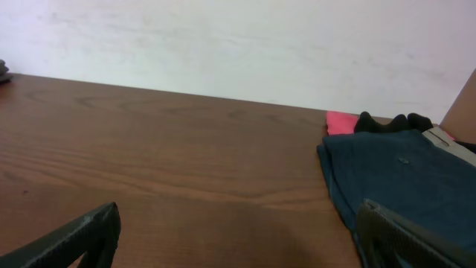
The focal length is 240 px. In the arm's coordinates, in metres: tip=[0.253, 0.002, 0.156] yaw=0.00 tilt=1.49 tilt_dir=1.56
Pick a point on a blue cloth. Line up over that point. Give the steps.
Blue cloth: at (389, 168)
Going straight down, the gripper lands: below the picture
Gap right in the picture ≈ 0.236 m
Gap up in the picture ≈ 0.218 m
Picture right, in the arm's axes = (cos(yaw), sin(yaw)) = (cos(0.00), sin(0.00)) = (1.000, 0.000)
Picture up, in the arm's axes = (-sin(yaw), cos(yaw)) = (0.000, 1.000)
Move = gap right · picture right + gap up · picture up = 0.236 · (1.000, 0.000) + 0.218 · (0.000, 1.000) = (0.236, 0.218) m
New position = tip + move = (0.253, 0.002) + (0.236, 0.218) = (0.489, 0.220) m
Distance to move = √(0.236² + 0.218²) = 0.321 m
Lined up before the move (within 0.02 m)? 0.321 ≥ 0.02, so no
